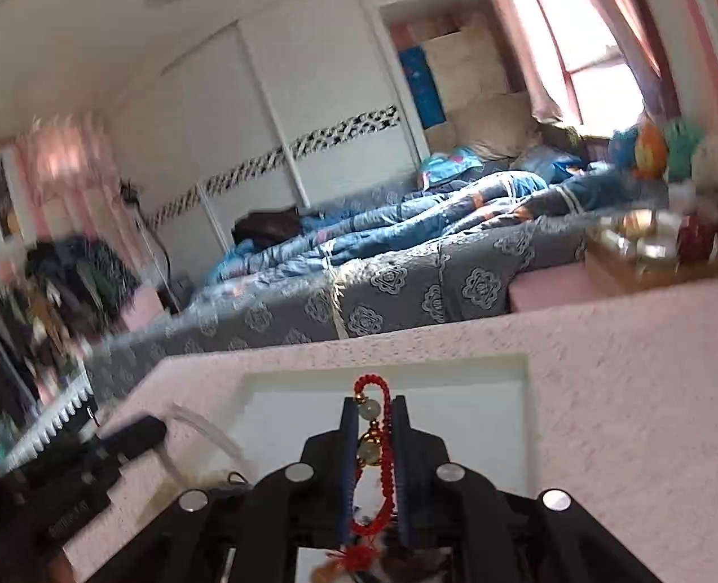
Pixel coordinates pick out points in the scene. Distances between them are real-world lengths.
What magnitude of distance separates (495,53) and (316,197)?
1.866 m

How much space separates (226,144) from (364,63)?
1.361 meters

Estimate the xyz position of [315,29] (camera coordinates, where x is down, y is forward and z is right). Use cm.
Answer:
(-207.0, 214.5, -35.9)

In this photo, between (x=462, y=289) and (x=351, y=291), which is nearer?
(x=462, y=289)

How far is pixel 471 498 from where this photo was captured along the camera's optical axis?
6.4 centimetres

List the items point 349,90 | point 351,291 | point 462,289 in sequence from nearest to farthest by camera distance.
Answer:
point 462,289 < point 351,291 < point 349,90

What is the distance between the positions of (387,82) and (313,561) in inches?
108.08

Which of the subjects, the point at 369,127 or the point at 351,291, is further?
the point at 369,127

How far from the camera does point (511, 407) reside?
270mm

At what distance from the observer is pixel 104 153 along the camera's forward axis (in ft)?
9.131

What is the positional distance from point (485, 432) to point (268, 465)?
20.5 centimetres

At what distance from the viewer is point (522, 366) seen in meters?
0.291

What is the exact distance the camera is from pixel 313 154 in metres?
2.632

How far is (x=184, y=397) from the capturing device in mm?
471

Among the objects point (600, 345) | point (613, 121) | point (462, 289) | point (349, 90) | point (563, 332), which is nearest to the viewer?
point (600, 345)

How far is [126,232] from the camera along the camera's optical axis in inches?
123.19

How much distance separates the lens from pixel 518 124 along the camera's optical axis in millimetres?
1993

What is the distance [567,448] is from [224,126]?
3.209 m

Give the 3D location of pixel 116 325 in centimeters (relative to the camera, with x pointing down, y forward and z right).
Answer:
(24.9, 241.0, -205.8)

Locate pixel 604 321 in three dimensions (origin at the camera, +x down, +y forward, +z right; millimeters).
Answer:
(28, 316, 273)

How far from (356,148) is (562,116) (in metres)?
1.526

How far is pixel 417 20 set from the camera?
2279mm

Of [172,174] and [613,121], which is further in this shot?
[172,174]
